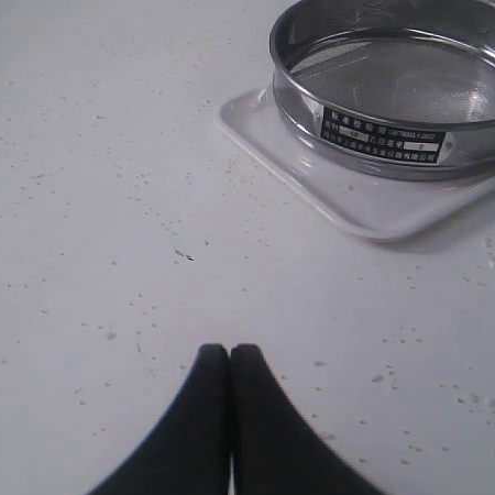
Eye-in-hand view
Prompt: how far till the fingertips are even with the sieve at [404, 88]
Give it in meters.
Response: 0.340 meters.

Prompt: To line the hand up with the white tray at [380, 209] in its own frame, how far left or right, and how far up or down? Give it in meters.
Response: 0.099 meters right, 0.030 meters down.

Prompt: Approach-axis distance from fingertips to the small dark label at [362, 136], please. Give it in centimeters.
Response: 24.0 centimeters.

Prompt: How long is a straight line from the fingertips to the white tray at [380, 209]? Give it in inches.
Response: 9.8 inches.

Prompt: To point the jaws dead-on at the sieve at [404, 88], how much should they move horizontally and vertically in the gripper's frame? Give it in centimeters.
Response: 14.2 centimeters right, 3.3 centimeters up.

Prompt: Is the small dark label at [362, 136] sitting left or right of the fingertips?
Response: Right.

